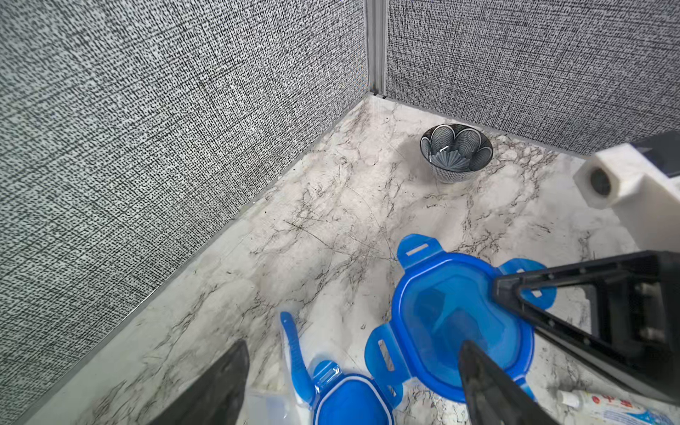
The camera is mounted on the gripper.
- Which way is the toothbrush seen at x=294, y=353 from the gripper, left or right?
[a] left
[b] right
- a
- how much do we translate the arm in the plane at right angles to the fingers to target the loose blue lid seen at x=350, y=401
[a] right by 0.003 metres; up by 0.200 metres
[b] right by 0.003 metres; down by 0.200 metres
- b
- How far must I translate sideways so my jaws align with the blue clip lid seen at x=460, y=324?
[a] left by 0.072 metres
[b] right by 0.072 metres
- b
- tcp to the loose blue lid seen at x=350, y=401 along the approach axis, how far
[a] 0.084 metres
[b] 0.054 metres
- a
